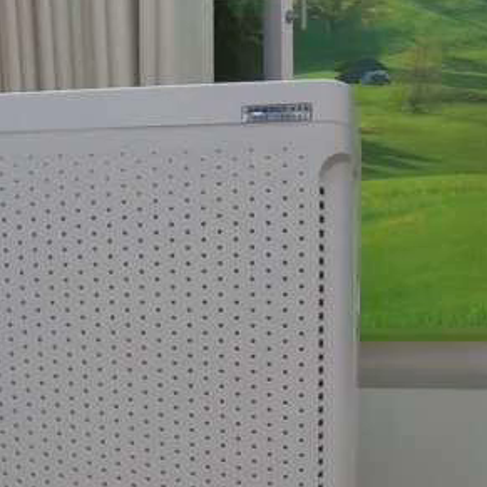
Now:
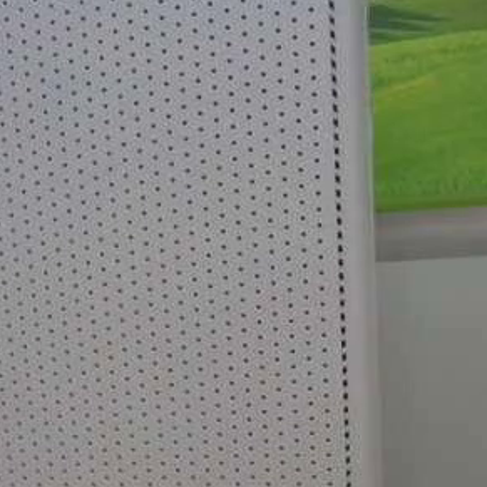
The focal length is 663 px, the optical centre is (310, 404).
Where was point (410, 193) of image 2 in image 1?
[395, 324]
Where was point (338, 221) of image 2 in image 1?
[319, 434]
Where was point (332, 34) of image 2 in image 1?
[320, 258]
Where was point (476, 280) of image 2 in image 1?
[454, 411]
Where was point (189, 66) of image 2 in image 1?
[180, 276]
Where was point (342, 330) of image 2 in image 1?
out of view
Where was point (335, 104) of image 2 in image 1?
[320, 324]
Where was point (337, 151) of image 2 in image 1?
[320, 368]
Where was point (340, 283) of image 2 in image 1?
out of view
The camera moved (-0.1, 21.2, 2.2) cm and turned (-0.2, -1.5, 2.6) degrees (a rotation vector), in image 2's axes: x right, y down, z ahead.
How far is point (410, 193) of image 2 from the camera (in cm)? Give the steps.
Same point in image 1: (395, 324)
Lens distortion: small
Without the rotation = (395, 324) rotated by (0.2, 1.5, -2.6) degrees = (409, 317)
Disparity in y = 317 - 193 = 124 px
Pixels from centre = 317 - 404 = -87 px
Depth = (focal length * move down - pixels from centre * move ahead) / disparity = (663 * 21.2 - (-87) * 2.2) / 124 = (14055.6 - (-191.4)) / 124 = 14247 / 124 = 114.9 cm
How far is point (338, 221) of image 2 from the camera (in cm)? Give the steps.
Same point in image 1: (319, 434)
Lens distortion: small
Without the rotation = (319, 434) rotated by (0.2, 1.5, -2.6) degrees = (338, 431)
Disparity in y = 431 - 221 = 210 px
Pixels from centre = 431 - 404 = 27 px
Depth = (focal length * move down - pixels from centre * move ahead) / disparity = (663 * 21.2 - 27 * 2.2) / 210 = (14055.6 - 59.4) / 210 = 13996.2 / 210 = 66.6 cm
